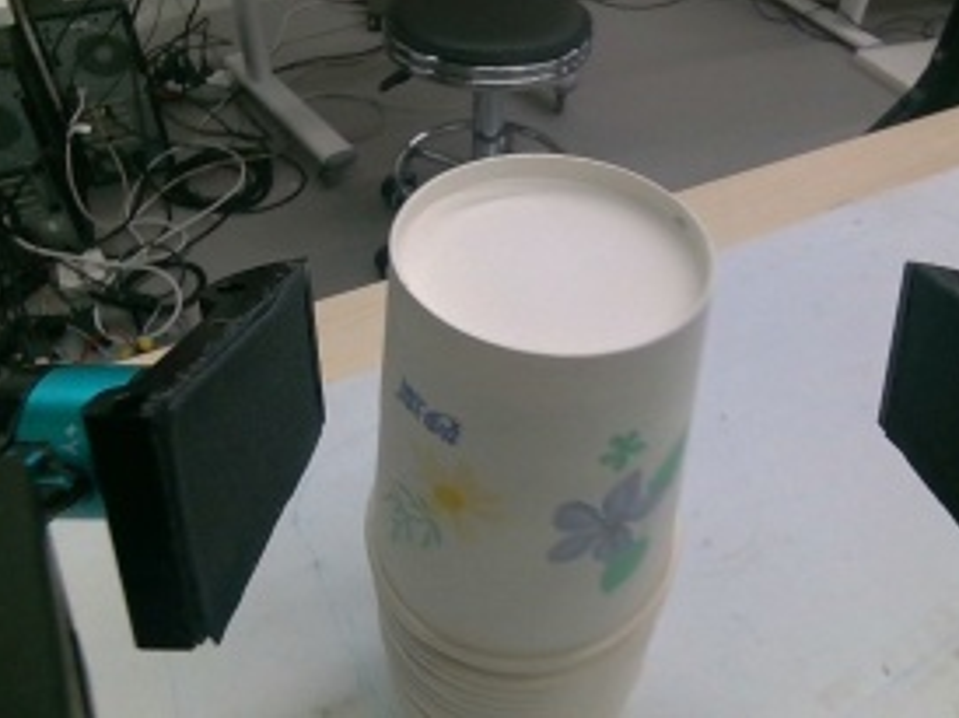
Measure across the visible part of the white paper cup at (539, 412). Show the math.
Real size: about 9.5 cm
Opposite edges: (520, 655), (559, 159)
Apparent size = sqrt((559 - 520)^2 + (655 - 159)^2) = 498 px
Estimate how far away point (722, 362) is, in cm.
35.5
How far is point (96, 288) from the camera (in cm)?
122.2
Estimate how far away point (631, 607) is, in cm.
15.4
